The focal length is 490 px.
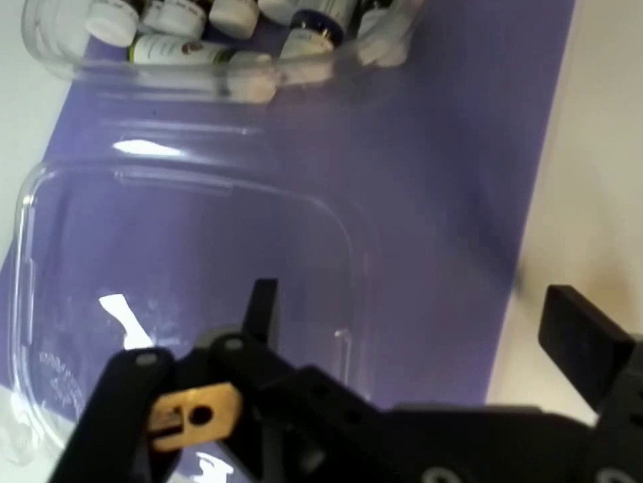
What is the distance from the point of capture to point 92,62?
282mm

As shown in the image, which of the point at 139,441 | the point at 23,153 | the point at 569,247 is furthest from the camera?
the point at 23,153

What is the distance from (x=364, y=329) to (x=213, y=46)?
14.6cm

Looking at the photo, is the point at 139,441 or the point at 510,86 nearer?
the point at 139,441

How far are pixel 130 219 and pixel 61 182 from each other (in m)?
0.059

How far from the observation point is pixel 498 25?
201 mm

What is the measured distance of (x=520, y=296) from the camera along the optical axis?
175 mm

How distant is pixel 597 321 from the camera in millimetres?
131

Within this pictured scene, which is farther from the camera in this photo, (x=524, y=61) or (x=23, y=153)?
(x=23, y=153)

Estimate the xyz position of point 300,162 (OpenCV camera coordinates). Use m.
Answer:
(-0.010, -0.036, 0.224)

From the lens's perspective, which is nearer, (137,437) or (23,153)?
(137,437)

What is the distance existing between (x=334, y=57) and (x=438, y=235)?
9.1 cm

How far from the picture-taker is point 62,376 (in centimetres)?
24.7

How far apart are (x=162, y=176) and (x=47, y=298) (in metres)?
0.092

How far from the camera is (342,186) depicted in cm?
21.3

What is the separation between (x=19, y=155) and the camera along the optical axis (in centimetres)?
30.2

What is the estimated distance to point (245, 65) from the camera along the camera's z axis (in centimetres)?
22.2

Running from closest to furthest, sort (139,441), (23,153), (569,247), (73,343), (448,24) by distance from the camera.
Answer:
(139,441), (569,247), (448,24), (73,343), (23,153)

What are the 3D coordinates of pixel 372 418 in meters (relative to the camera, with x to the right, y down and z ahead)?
(0.009, 0.031, 0.085)

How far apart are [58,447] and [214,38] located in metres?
0.215

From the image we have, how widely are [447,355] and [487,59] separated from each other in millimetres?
119

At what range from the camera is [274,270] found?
0.215 m

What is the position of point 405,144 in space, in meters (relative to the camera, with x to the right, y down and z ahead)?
(0.035, -0.040, 0.204)
